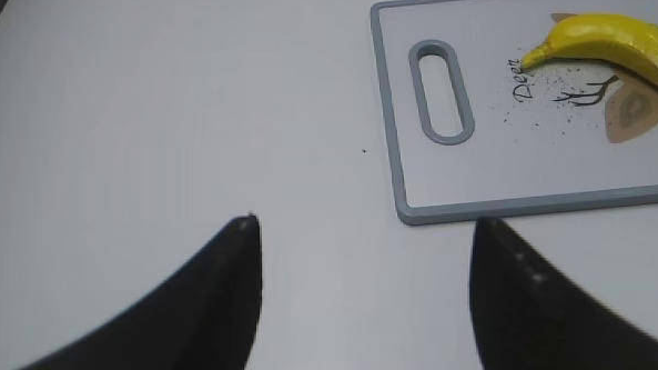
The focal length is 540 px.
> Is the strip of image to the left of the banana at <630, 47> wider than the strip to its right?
yes
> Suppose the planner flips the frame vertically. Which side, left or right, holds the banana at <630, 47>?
right
